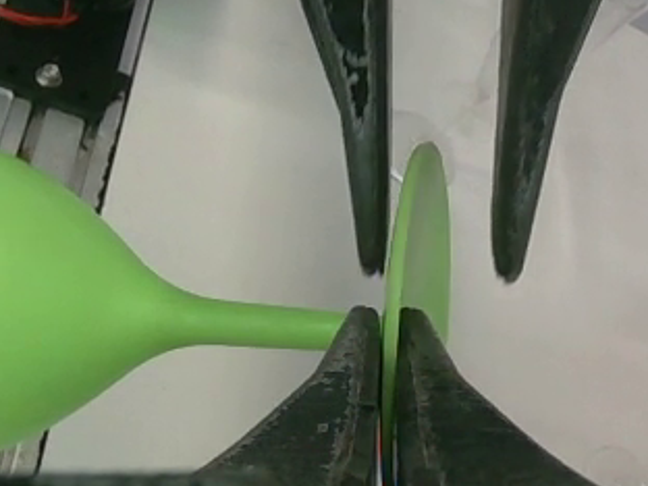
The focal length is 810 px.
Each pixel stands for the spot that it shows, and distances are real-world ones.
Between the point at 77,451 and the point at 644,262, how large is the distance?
492 millimetres

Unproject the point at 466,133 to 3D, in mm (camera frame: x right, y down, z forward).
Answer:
(114, -87, 642)

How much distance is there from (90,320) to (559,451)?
1.521 feet

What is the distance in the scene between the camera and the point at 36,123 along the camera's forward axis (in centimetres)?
47.8

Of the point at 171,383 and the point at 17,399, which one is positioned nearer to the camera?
the point at 17,399

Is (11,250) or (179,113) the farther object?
(179,113)

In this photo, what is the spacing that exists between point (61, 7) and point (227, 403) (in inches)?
10.20

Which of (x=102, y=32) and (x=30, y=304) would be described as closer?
(x=30, y=304)

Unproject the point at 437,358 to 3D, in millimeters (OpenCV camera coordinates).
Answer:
(16, 16, 114)

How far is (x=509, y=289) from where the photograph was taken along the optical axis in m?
0.595

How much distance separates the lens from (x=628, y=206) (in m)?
0.707

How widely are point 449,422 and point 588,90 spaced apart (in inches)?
28.46

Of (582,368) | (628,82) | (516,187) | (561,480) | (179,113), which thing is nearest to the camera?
(561,480)

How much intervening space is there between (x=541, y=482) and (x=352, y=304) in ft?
1.476

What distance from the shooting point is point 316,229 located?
0.535m

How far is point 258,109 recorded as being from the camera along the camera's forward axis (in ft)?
1.815

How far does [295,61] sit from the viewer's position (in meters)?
0.589

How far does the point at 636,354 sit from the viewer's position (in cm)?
63.2

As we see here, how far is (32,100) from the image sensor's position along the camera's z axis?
1.568ft

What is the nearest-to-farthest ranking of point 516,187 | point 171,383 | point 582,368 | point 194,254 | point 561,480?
point 561,480, point 516,187, point 171,383, point 194,254, point 582,368

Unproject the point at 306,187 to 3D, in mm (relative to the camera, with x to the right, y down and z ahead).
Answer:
(-11, -37, 545)

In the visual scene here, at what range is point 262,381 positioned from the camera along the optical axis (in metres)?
0.472

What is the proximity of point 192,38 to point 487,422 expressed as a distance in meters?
0.499
